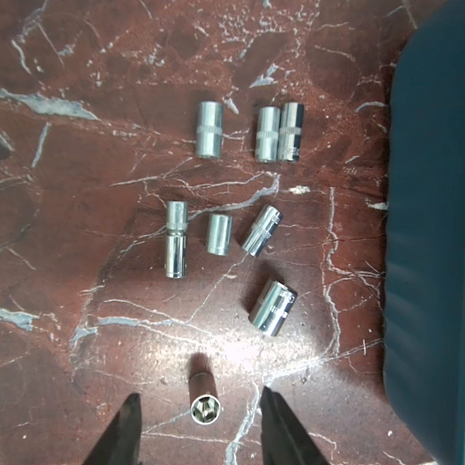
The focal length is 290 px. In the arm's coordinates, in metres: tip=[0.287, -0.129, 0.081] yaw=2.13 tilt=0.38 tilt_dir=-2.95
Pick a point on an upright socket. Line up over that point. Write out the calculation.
Upright socket: at (206, 406)
Going straight down, the gripper lands at: (186, 323)
Error right in the picture ≈ 0.008 m
Error up in the picture ≈ -0.034 m
Picture right, in the arm's axes = (cos(yaw), sin(yaw)) = (cos(2.13), sin(2.13)) = (-0.531, 0.848)
Picture up, in the arm's axes = (-sin(yaw), cos(yaw)) = (-0.848, -0.531)
Move = error right * picture right + error up * picture up = 0.008 * (-0.531, 0.848) + (-0.034) * (-0.848, -0.531) = (0.025, 0.025) m
Goal = tip + move = (0.287, -0.129) + (0.025, 0.025) = (0.312, -0.104) m
Distance to move = sqrt(0.025^2 + 0.025^2) = 0.035 m
Lined up before moving (within 0.02 m)? 0.035 >= 0.02, so no
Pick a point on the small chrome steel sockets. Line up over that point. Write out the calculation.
Small chrome steel sockets: at (218, 234)
Going straight down, the gripper lands at: (186, 323)
Error right in the picture ≈ 0.016 m
Error up in the picture ≈ 0.048 m
Picture right, in the arm's axes = (cos(yaw), sin(yaw)) = (cos(2.13), sin(2.13)) = (-0.531, 0.848)
Picture up, in the arm's axes = (-sin(yaw), cos(yaw)) = (-0.848, -0.531)
Move = error right * picture right + error up * picture up = 0.016 * (-0.531, 0.848) + 0.048 * (-0.848, -0.531) = (-0.049, -0.012) m
Goal = tip + move = (0.287, -0.129) + (-0.049, -0.012) = (0.238, -0.141) m
Distance to move = sqrt((-0.049)^2 + (-0.012)^2) = 0.050 m
Lined up before moving (within 0.02 m)? 0.050 >= 0.02, so no
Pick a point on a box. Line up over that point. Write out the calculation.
Box: at (451, 252)
Going straight down, the gripper lands at: (186, 323)
Error right in the picture ≈ 0.099 m
Error up in the picture ≈ 0.044 m
Picture right, in the arm's axes = (cos(yaw), sin(yaw)) = (cos(2.13), sin(2.13)) = (-0.531, 0.848)
Picture up, in the arm's axes = (-sin(yaw), cos(yaw)) = (-0.848, -0.531)
Move = error right * picture right + error up * picture up = 0.099 * (-0.531, 0.848) + 0.044 * (-0.848, -0.531) = (-0.090, 0.061) m
Goal = tip + move = (0.287, -0.129) + (-0.090, 0.061) = (0.197, -0.068) m
Distance to move = sqrt((-0.090)^2 + 0.061^2) = 0.109 m
Lined up before moving (within 0.02 m)? 0.109 >= 0.02, so no
